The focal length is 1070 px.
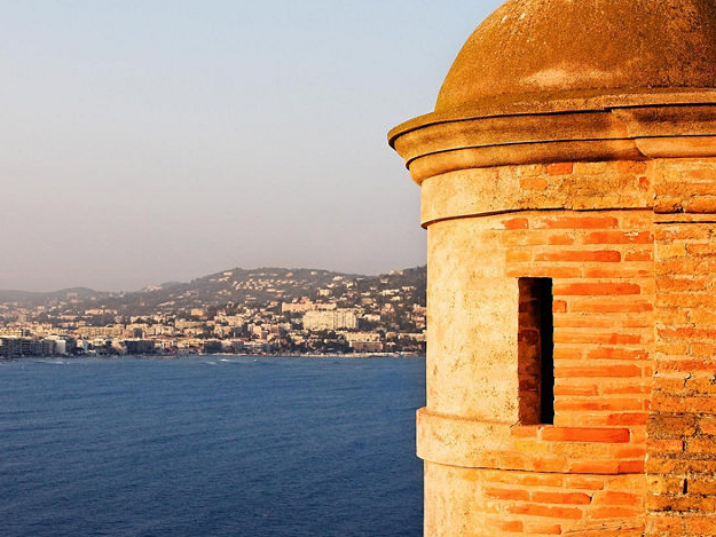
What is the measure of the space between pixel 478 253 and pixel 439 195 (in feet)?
1.31

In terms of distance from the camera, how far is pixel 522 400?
5.14 metres

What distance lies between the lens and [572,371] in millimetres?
4847

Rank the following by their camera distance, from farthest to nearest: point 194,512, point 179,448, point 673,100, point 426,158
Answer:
point 179,448 > point 194,512 > point 426,158 > point 673,100

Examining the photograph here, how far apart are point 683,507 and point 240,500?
2063 inches

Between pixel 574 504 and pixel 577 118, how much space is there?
5.58ft

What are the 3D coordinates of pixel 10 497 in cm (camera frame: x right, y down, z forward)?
(-1823, 1202, 5557)

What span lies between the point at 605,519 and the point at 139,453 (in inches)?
2727

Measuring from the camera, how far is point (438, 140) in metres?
5.20

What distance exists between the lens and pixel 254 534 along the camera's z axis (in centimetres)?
4806

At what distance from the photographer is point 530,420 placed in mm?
5156

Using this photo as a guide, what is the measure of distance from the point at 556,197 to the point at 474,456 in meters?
1.27

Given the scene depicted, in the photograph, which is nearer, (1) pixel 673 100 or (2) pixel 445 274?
(1) pixel 673 100

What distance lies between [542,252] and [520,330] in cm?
40

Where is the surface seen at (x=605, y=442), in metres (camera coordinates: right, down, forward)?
(1.07, 0.75, 4.82)

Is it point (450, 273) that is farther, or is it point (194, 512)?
point (194, 512)

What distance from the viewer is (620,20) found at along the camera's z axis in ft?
17.1

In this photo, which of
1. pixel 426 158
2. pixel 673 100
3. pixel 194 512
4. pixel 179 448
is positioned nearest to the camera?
pixel 673 100

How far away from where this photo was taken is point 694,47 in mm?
5135

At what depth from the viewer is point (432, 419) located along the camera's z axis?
5.38 m

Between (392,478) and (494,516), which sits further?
(392,478)

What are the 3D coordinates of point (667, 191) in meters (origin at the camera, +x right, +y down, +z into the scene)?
(1.32, -0.33, 4.68)

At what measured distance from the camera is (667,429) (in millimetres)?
4496
